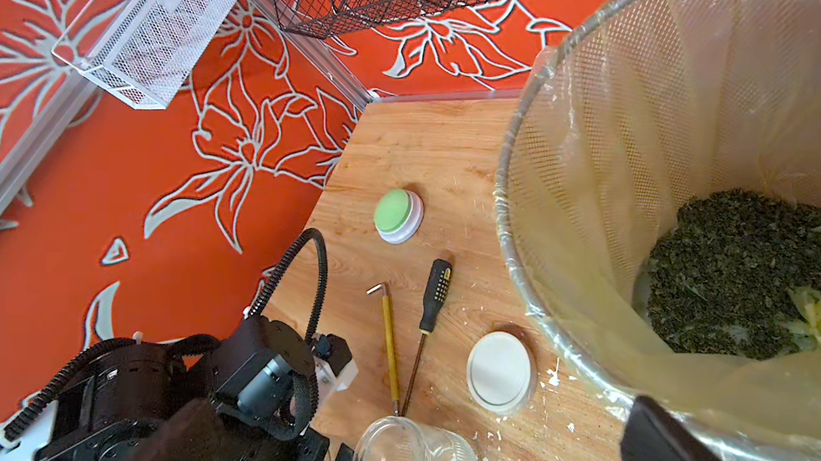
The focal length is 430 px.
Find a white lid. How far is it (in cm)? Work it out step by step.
Position in the image: (499, 358)
Opposite edges: (466, 372), (533, 372)
Apparent size = 533 - 466 = 67 px
Physical size ~ 7.9 cm
Distance from the camera = focal length * physical size / apparent size = 430 * 7.9 / 67 = 50.7 cm
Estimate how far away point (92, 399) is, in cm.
29.7
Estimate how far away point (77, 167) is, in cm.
63.7
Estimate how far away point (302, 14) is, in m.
0.832
